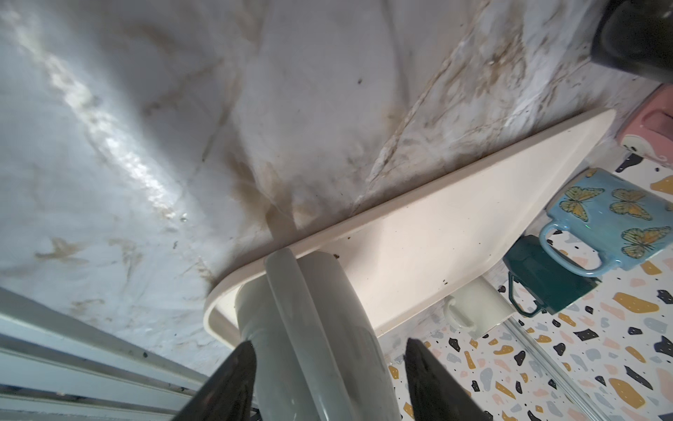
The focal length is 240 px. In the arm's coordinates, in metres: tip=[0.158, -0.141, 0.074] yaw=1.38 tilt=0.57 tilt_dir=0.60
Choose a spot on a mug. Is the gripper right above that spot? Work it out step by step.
Mug: pixel (477, 309)
Going straight down, the gripper lands at: (313, 316)
Error right in the picture ≈ 0.280 m
Error up in the picture ≈ -0.283 m (measured in the arm's xy plane; from this camera angle, the point appears above the landing spot)
Picture right, in the arm's axes = (cos(yaw), sin(yaw)) = (cos(1.38), sin(1.38)) = (0.190, 0.982)
Picture up, in the arm's axes = (-sin(yaw), cos(yaw)) = (-0.982, 0.190)
Move = error right × picture right + error up × picture up = 0.280 × (0.190, 0.982) + (-0.283) × (-0.982, 0.190) = (0.331, 0.221) m
Goal = tip + move = (0.158, -0.141) + (0.331, 0.221) = (0.489, 0.080) m
Distance to move = √(0.331² + 0.221²) = 0.398 m
Lined up (within 0.02 m)? 0.398 ≥ 0.02, so no
